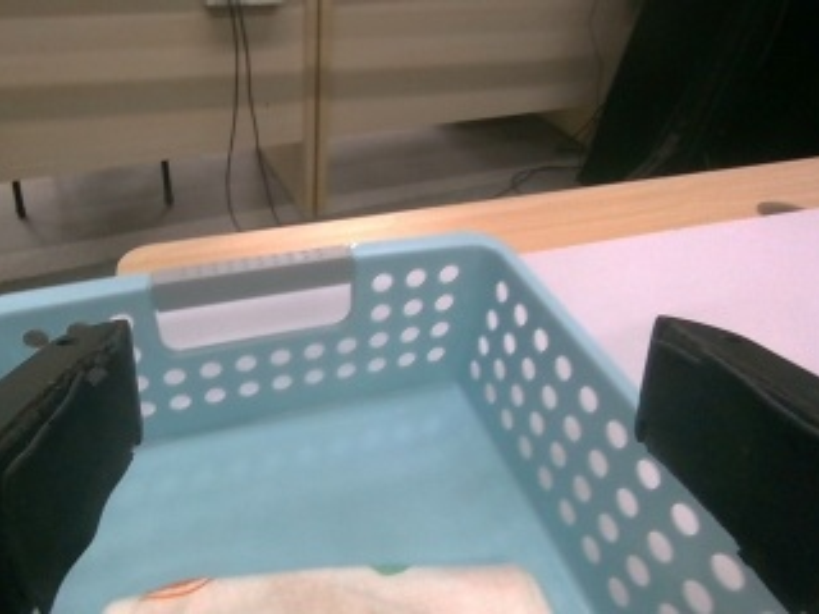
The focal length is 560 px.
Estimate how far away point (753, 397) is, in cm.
7.0
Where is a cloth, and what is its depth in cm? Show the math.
Location: (497, 589)
Edge pixels: (157, 589), (538, 589)
Span in pixels = 538 - 157 = 381 px
Actual span ≈ 12.8 cm
Distance from the camera = focal length × actual span / span in pixels = 560 × 12.8 / 381 = 18.8 cm
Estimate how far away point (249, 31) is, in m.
1.216
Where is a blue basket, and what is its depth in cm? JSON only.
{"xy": [387, 405], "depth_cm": 26.8}
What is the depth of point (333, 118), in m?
1.462
